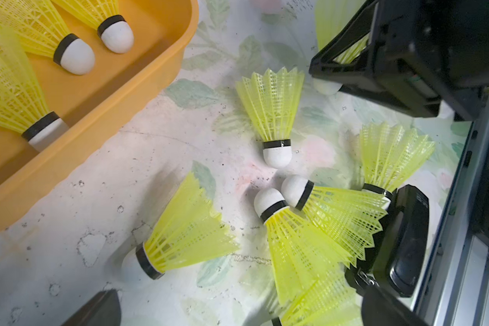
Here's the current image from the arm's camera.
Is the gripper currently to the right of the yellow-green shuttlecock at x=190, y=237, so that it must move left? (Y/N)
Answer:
Y
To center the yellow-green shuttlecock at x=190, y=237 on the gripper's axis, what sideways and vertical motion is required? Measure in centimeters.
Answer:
3.3 to the left, 4.3 down
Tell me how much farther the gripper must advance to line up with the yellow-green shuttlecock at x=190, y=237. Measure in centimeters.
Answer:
6.8
